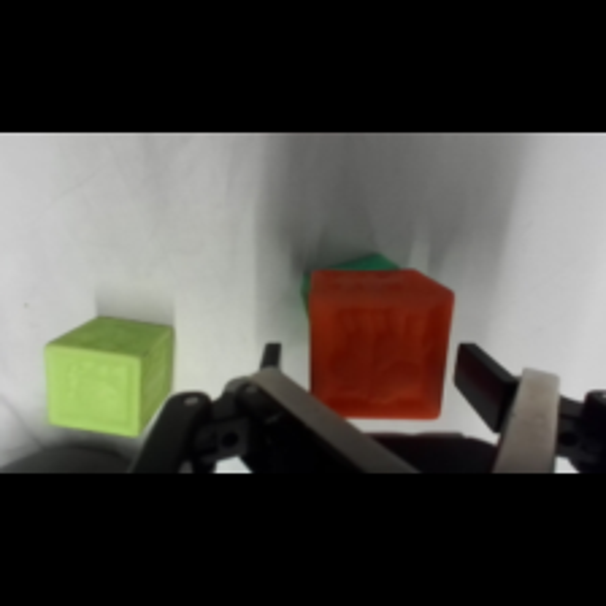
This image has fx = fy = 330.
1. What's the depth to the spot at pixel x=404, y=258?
21.8 centimetres.
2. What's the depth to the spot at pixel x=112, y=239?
21.8 centimetres.
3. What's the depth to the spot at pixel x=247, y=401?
10.2 centimetres.
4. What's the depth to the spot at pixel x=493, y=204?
20.9 centimetres.
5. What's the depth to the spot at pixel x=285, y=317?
23.0 centimetres.
